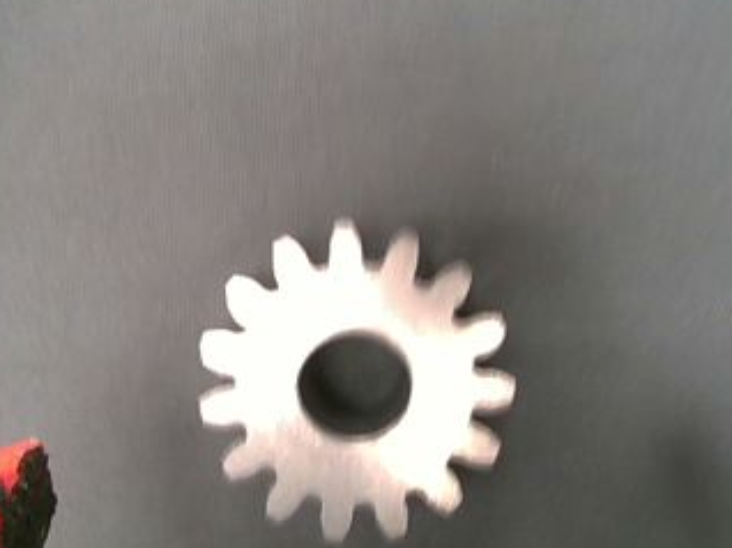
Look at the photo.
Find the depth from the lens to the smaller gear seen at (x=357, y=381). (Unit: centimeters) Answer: 14.6 cm
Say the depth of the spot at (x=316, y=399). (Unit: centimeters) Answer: 14.0 cm
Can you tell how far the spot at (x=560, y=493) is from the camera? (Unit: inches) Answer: 5.9 in
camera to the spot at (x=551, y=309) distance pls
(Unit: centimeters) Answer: 14.8 cm
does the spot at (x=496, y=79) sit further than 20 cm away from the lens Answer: no
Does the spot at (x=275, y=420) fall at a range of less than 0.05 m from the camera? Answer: no
